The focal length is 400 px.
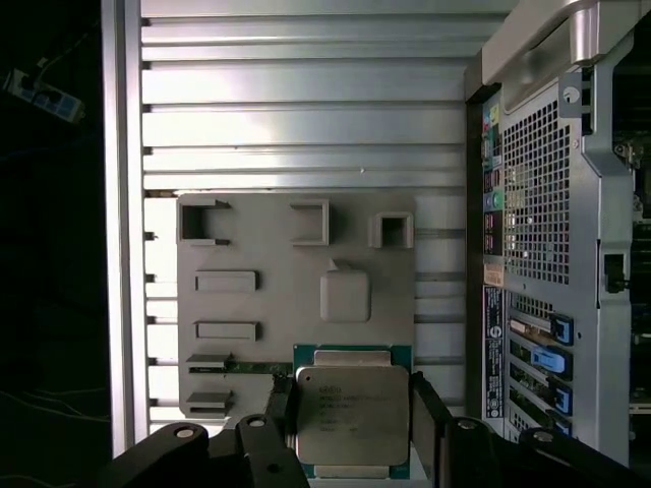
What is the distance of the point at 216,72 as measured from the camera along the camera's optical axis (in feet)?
1.220

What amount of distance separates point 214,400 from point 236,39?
329mm

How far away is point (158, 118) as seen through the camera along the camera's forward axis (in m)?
0.375

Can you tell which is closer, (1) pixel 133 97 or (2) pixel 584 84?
(2) pixel 584 84

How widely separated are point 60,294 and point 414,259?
1.212m

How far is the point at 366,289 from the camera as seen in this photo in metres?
0.231

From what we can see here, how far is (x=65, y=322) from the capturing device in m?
1.206

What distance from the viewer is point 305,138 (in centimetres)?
37.2

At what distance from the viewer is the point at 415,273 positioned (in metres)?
0.374

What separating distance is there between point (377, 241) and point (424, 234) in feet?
0.219

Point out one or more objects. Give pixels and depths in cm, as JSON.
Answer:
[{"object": "cpu", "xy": [353, 415], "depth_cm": 15.1}, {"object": "grey fixture plate", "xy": [264, 254], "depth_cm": 36.9}]

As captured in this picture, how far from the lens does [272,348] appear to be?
14.68 inches

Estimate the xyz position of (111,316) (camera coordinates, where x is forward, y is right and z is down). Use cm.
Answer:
(37.9, -20.1, 6.2)

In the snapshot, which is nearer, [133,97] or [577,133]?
[577,133]

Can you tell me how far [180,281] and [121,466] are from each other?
0.977 ft

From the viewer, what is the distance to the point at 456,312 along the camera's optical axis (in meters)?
0.375

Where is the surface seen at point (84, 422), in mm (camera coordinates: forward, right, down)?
(1227, -735, 526)

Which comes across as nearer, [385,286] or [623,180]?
[623,180]
